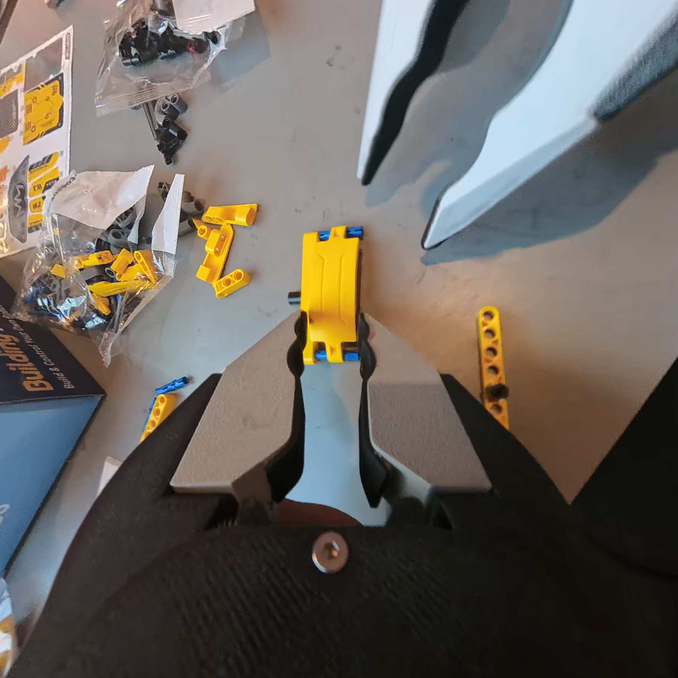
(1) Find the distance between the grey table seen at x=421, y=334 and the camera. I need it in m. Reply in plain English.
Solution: The depth is 0.146 metres.
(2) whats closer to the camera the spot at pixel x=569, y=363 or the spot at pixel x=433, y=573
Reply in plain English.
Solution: The spot at pixel x=433, y=573 is nearer.
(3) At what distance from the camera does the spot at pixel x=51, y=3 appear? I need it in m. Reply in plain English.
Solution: I'd estimate 0.265 metres.
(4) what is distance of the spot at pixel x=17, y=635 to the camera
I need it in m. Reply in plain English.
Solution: I'd estimate 0.210 metres.
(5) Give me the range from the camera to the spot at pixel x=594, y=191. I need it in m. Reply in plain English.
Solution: The camera is 0.130 metres from the spot at pixel x=594, y=191.
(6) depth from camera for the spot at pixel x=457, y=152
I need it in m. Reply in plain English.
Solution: Depth: 0.149 metres.
